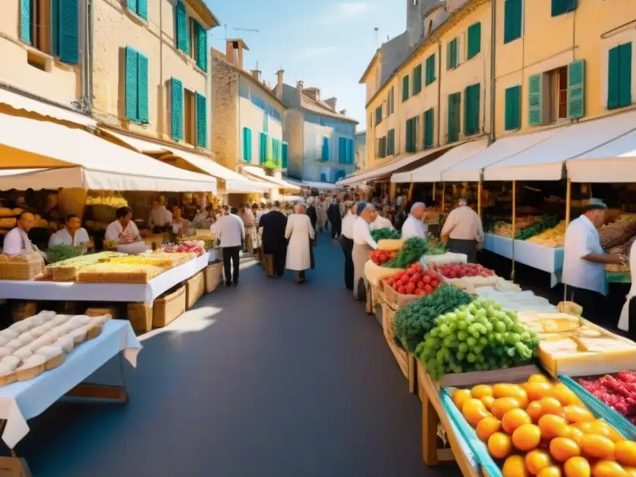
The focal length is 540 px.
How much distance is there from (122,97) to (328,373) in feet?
32.5

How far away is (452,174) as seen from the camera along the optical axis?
12.3m

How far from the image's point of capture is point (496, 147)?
45.4ft

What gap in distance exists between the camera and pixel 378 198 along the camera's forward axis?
25.9 m

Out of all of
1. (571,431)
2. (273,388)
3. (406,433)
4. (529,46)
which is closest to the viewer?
(571,431)

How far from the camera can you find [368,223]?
9535mm

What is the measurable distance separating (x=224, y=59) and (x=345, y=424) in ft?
91.0

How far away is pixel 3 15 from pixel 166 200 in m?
9.25

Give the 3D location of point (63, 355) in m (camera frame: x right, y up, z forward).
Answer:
(-1.83, -0.85, 3.92)

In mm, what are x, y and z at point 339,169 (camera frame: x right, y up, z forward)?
(2026, 6424, 50094)

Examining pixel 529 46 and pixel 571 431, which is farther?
pixel 529 46

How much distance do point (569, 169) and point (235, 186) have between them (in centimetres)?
786

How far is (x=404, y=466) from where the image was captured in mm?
3786

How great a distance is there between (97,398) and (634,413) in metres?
4.35

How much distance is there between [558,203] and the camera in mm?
13596

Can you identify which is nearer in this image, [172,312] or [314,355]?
[314,355]

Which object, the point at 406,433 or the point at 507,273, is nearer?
the point at 406,433

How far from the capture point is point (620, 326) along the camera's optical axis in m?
5.56

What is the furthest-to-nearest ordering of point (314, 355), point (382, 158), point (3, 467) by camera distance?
point (382, 158)
point (314, 355)
point (3, 467)

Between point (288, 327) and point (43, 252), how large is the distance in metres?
3.64

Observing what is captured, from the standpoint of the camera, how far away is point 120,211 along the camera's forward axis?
9678 millimetres

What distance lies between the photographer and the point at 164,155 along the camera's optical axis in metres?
12.4

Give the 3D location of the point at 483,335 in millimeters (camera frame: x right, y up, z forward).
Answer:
(1080, -630, 3495)
